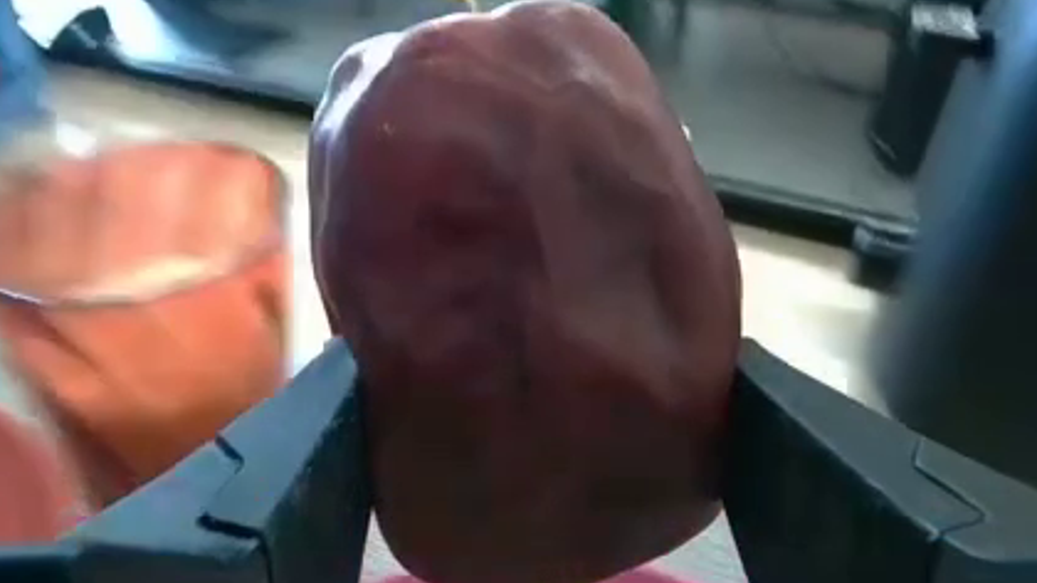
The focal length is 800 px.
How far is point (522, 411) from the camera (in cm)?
9.4
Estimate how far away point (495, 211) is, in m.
0.091
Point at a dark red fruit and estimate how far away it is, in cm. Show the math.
Pixel: (529, 287)
Endpoints: (461, 12), (606, 577)
Apparent span = sqrt((606 - 461)^2 + (577 - 12)^2) = 583 px
Physical span: about 7.3 cm
Depth = focal length * physical span / apparent span = 800 * 7.3 / 583 = 10.0 cm
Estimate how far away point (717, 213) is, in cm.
10.0
